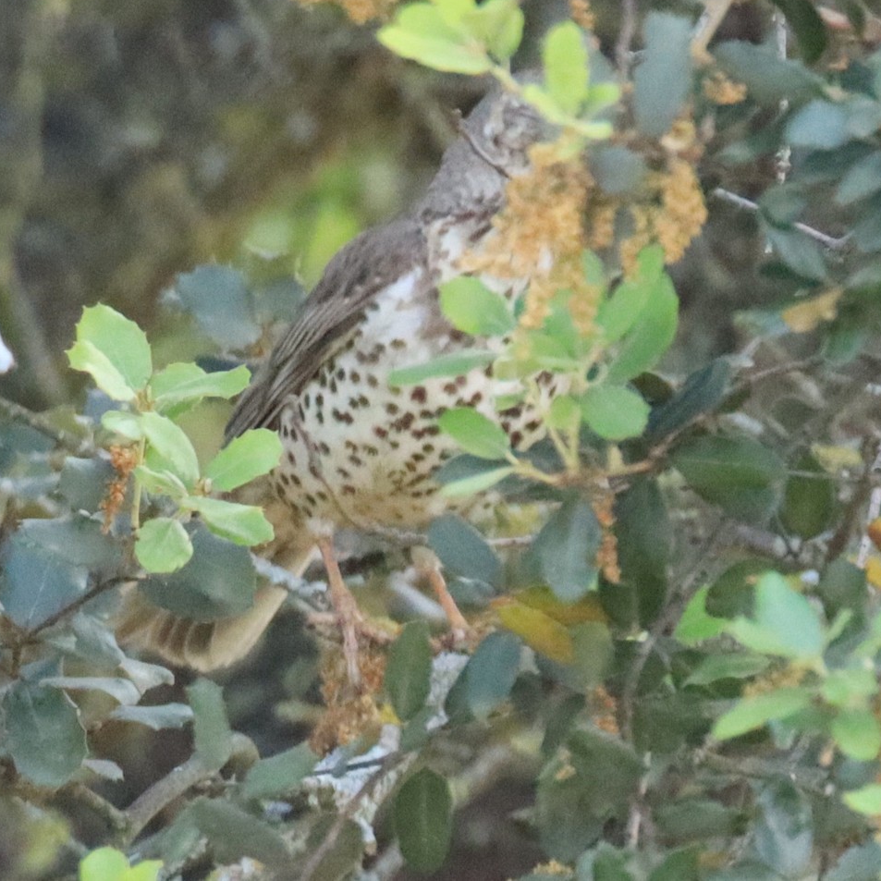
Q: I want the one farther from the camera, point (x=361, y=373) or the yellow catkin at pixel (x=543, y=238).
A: Point (x=361, y=373)
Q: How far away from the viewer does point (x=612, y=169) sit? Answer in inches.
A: 37.5 in
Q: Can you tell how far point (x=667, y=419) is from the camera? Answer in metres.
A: 1.065 m
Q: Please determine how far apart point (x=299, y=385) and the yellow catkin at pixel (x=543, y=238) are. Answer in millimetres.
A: 529 mm
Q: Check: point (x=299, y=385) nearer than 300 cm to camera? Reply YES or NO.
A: YES
